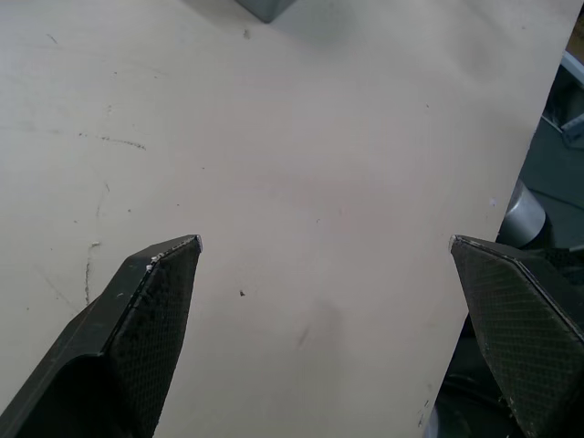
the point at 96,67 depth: 0.13 meters.
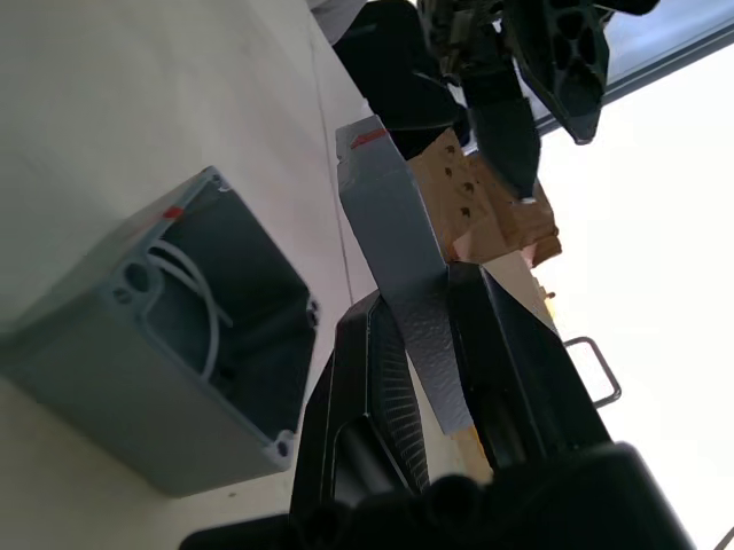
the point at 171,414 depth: 0.11 meters.
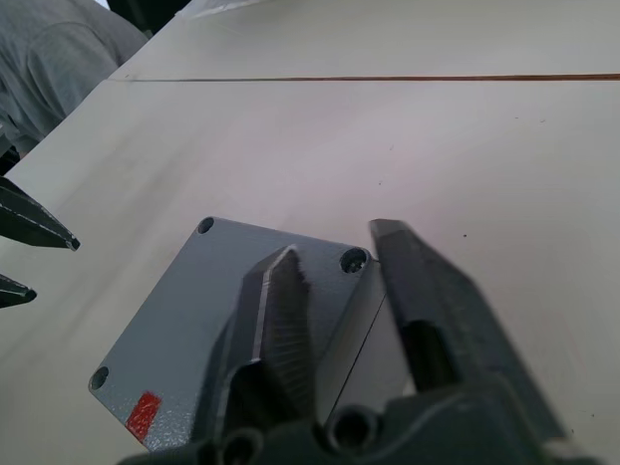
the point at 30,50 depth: 0.69 meters.
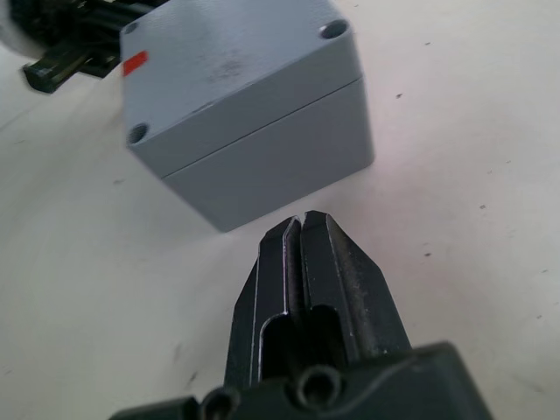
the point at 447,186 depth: 0.12 meters.
